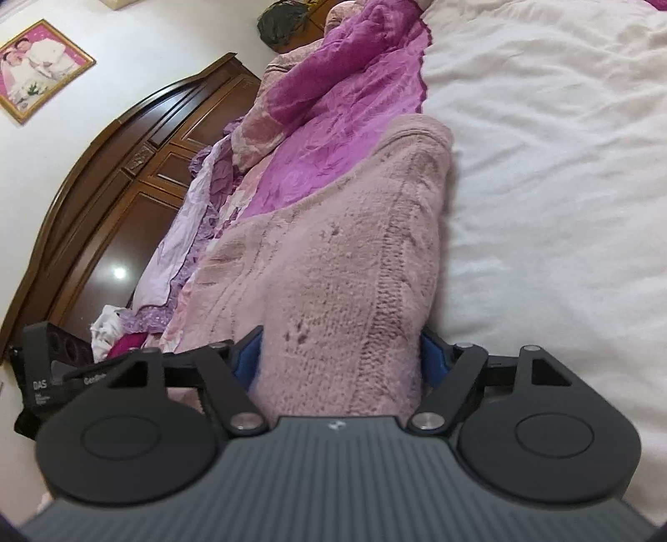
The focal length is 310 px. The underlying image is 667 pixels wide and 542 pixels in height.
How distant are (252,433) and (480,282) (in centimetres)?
11.0

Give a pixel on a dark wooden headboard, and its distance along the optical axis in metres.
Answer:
[104,188], 1.020 metres

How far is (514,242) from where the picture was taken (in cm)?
12.3

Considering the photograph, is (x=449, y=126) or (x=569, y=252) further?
(x=449, y=126)

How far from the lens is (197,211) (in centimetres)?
74.3

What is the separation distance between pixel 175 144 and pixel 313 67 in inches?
40.13

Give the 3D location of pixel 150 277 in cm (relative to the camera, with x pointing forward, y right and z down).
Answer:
(62.2, -43.3, 5.0)

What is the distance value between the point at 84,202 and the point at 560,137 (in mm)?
1430

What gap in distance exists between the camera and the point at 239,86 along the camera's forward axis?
5.182 feet

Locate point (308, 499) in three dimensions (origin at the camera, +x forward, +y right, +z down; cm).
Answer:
(3.7, -0.5, 3.8)

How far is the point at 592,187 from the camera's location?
0.10 m

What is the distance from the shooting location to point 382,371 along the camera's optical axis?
0.309 ft

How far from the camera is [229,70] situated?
1.63 meters

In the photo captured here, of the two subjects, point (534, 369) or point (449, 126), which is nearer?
point (534, 369)

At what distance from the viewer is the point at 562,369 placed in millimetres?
67

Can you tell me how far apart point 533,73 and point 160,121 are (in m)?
1.60

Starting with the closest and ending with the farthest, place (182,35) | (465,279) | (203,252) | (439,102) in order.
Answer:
(465,279), (439,102), (203,252), (182,35)

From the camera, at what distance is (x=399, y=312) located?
104 millimetres
